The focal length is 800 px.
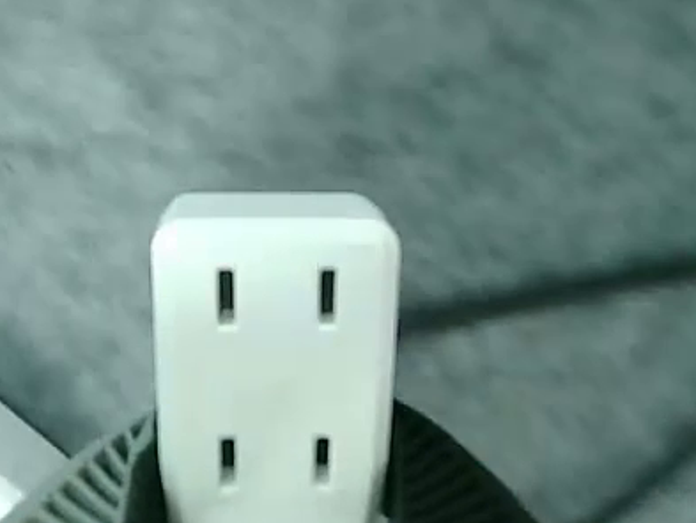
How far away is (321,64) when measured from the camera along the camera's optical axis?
0.133 m

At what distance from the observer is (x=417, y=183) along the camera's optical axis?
0.145 meters

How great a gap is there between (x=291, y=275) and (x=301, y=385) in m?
0.015

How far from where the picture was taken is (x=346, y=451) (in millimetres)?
107

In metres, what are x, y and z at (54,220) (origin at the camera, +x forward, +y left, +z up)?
(0.141, 0.053, 0.007)

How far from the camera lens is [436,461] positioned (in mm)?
110

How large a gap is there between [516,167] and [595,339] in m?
0.037

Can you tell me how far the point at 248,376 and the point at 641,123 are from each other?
3.29 inches

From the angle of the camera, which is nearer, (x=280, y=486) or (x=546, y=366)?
(x=280, y=486)

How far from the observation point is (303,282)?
100 millimetres

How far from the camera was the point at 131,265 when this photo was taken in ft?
0.479

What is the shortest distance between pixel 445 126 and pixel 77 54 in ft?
0.205

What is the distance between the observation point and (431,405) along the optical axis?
159mm

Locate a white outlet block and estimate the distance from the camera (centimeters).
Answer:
(275,380), 10.3 centimeters

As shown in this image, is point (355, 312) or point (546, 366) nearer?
point (355, 312)

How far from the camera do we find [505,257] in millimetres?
151

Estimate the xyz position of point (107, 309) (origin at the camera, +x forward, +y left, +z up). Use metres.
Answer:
(0.150, 0.046, -0.009)
